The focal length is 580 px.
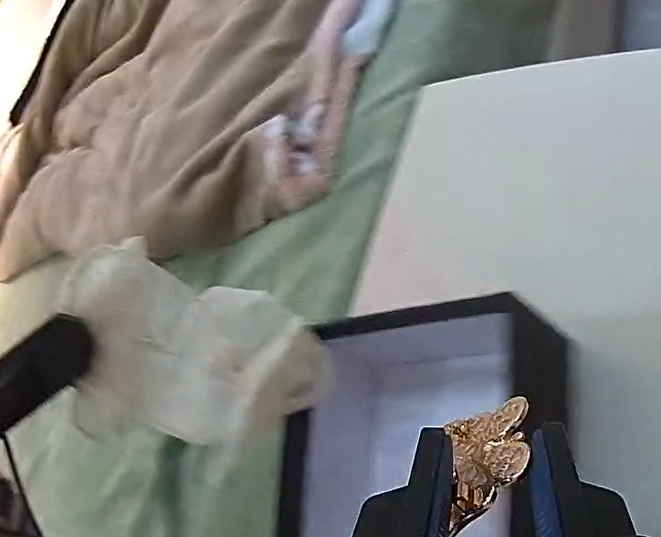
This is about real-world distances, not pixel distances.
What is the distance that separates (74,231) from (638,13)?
92.1 centimetres

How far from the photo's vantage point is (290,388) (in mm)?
168

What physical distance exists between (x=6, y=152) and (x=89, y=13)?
73.1 cm

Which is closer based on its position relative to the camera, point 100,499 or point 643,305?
point 643,305

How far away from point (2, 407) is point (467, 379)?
19.1cm

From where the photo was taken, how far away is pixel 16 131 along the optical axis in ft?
3.113

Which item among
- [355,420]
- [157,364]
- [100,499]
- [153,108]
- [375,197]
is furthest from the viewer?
[153,108]

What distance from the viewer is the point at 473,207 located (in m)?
0.292

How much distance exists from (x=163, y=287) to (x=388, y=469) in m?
0.150

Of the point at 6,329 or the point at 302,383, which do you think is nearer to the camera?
the point at 302,383

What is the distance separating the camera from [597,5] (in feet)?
2.163

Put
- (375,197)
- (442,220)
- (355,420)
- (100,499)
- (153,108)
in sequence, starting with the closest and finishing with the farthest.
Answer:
(355,420), (442,220), (375,197), (100,499), (153,108)

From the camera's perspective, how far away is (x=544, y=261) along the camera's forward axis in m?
0.250

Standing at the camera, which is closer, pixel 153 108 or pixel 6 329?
pixel 153 108

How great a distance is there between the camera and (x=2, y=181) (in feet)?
3.507

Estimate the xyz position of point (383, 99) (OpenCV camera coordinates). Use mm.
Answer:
(34, -121, 404)

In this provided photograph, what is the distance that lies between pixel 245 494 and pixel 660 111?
1.035 feet

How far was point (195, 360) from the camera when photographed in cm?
16.4

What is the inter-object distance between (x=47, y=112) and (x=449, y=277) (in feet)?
2.794

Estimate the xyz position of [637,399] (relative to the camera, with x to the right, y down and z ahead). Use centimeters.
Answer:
(11.6, 5.1, 19.6)

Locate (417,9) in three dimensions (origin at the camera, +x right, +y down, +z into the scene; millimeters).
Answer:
(61, -211, 435)

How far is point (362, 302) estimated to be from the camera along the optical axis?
32.2cm

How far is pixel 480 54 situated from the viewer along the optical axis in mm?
442
